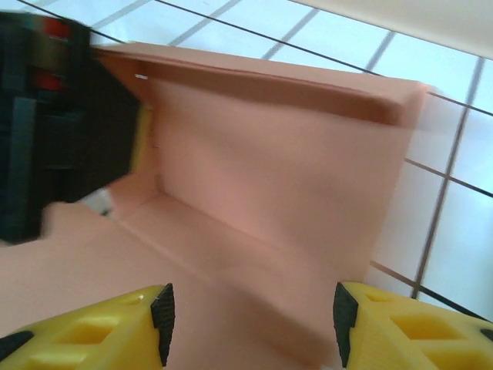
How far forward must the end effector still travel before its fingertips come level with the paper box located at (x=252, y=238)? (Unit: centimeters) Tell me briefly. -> Roughly 9.7 cm ahead of the tips.
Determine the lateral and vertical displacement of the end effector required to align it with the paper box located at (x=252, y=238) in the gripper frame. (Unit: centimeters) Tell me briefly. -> Shift 0.2 cm to the right and 4.7 cm down.
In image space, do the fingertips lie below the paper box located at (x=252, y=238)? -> Yes.
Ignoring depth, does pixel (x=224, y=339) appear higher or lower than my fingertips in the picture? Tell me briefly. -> In the picture, pixel (x=224, y=339) appears lower than the fingertips.
